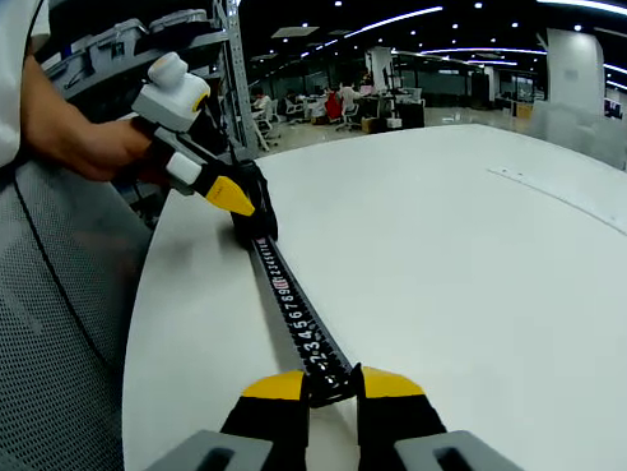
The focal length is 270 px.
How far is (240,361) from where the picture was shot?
0.166m

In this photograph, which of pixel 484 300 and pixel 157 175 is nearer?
pixel 484 300

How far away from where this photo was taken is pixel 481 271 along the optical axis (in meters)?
0.203

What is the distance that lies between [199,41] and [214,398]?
1.172 m

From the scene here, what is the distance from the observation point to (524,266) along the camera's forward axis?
0.194 m

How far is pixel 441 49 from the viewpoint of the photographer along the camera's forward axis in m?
4.839

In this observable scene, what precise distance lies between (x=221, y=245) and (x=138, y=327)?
141 millimetres

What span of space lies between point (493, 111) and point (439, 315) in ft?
22.400

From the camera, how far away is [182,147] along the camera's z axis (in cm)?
24.5

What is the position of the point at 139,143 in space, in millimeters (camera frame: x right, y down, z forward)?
(-182, -95, 226)

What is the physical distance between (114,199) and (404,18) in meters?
6.438

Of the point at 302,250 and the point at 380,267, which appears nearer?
the point at 380,267

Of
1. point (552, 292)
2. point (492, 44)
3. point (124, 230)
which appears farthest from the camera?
point (492, 44)

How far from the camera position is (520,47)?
385.2cm

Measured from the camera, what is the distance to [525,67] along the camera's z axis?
160.44 inches

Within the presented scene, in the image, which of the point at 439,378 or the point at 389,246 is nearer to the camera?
the point at 439,378

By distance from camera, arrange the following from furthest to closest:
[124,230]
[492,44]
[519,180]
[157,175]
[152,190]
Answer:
[492,44]
[152,190]
[519,180]
[124,230]
[157,175]

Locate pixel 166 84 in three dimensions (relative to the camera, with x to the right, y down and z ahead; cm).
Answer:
(-15.5, -15.5, 21.7)

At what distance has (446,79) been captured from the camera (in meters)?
5.004

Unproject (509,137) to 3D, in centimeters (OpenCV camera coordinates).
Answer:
(65.2, -34.1, 69.0)

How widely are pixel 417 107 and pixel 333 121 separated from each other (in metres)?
1.706

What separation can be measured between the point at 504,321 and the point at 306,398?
156mm

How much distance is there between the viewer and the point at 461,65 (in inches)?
190.29
